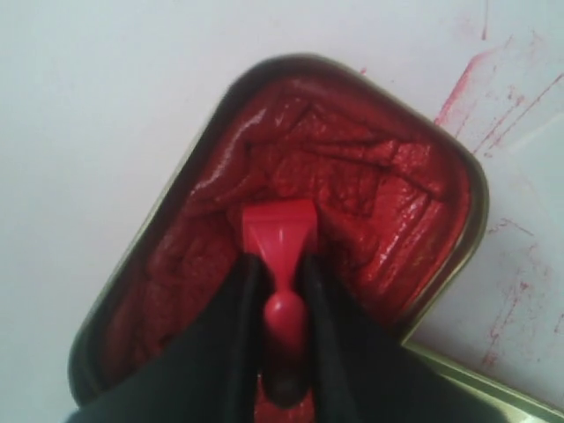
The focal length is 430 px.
Which object has the greater depth, the red stamp near 279,231 or pixel 86,44? Pixel 86,44.
distance camera the ink tin near 379,185
In cm, please. Approx. 12.9 cm.
Tell me whether pixel 332,230 is closer to the camera than the white tabletop near 507,98. Yes.
Can you see whether pixel 218,248 or pixel 543,134 is farther from the camera? Pixel 543,134.
Okay, pixel 409,158 versus pixel 552,151: which one's closer to the camera? Pixel 409,158.
